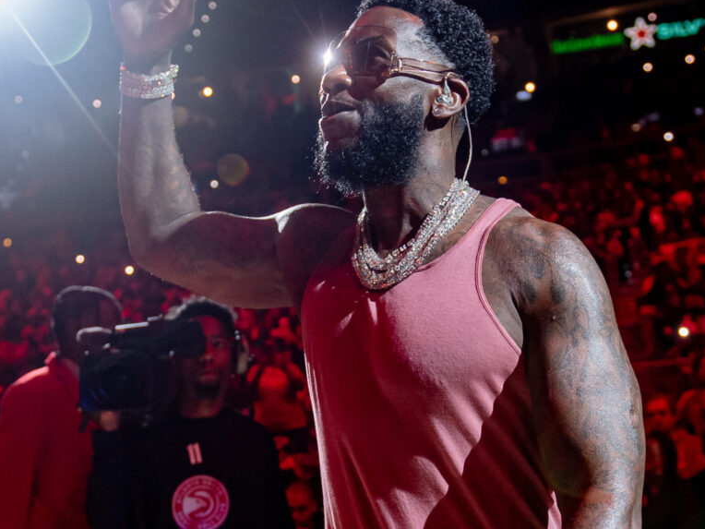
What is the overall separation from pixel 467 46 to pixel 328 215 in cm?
48

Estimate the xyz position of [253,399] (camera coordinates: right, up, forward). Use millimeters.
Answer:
(-651, -882, 5248)

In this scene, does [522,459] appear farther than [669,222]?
No

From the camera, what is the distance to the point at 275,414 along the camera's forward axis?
5.07m

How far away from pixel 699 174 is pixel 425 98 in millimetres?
10563

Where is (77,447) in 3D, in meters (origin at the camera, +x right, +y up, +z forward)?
(-1.11, -0.73, 3.21)

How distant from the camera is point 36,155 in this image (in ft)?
44.6

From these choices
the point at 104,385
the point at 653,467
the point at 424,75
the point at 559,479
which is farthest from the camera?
the point at 653,467

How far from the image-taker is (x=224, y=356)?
3.34 metres

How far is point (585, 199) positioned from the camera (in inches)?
450

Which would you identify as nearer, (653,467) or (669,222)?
(653,467)

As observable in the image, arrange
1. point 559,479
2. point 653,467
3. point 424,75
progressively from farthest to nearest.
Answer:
point 653,467
point 424,75
point 559,479

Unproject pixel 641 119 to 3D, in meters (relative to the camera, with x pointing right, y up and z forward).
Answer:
(5.45, 2.74, 15.22)

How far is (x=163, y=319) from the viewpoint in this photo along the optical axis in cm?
297

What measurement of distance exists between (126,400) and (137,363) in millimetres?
134

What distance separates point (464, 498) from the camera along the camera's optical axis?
135 centimetres

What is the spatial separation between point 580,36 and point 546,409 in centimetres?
2097

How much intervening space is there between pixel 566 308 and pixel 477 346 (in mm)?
154

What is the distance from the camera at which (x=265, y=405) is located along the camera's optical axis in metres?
5.14

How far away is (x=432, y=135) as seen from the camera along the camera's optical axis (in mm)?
1670

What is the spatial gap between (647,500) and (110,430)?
8.63 ft

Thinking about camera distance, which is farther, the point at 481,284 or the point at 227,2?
the point at 227,2

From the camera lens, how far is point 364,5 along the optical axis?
5.96ft
